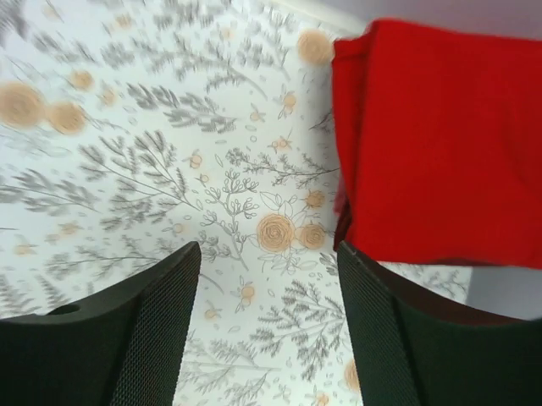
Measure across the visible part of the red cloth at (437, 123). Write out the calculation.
True size ≈ 19.6 cm
Edge pixels: (437, 29), (437, 262)
Size in pixels = 262 − 29 = 233 px
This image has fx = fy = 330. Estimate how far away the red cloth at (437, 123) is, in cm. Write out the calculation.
Distance from the camera = focal length × true size / size in pixels = 330 × 19.6 / 233 = 27.8 cm
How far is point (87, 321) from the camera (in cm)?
6.1
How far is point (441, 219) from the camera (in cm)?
28.0
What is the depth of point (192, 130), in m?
0.33
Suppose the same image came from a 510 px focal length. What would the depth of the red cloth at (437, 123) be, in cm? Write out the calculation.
Distance from the camera = focal length × true size / size in pixels = 510 × 19.6 / 233 = 42.9 cm
